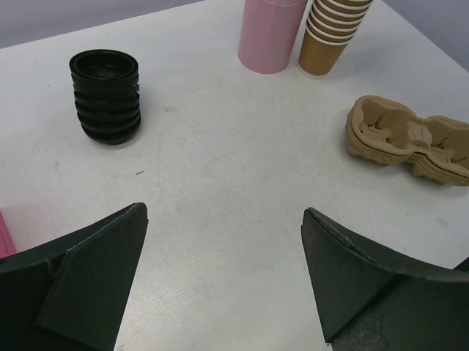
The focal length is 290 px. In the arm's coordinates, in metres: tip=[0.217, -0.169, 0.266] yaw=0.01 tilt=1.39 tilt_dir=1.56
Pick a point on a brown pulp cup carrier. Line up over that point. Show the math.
Brown pulp cup carrier: at (385, 131)
Spot straight below the gripper: (209, 285)
Error right in the picture ≈ 0.281 m
Error up in the picture ≈ 0.249 m
Picture right, in the arm's axes = (cos(yaw), sin(yaw)) = (cos(0.01), sin(0.01)) = (1.000, 0.010)
Picture up, in the arm's axes = (-sin(yaw), cos(yaw)) = (-0.010, 1.000)
Move = error right * picture right + error up * picture up = 0.281 * (1.000, 0.010) + 0.249 * (-0.010, 1.000) = (0.279, 0.252) m
New position = tip + move = (0.217, -0.169) + (0.279, 0.252) = (0.496, 0.083) m
Length of the move = sqrt(0.279^2 + 0.252^2) = 0.376 m
Lined up before the move (within 0.02 m)? 0.376 >= 0.02, so no
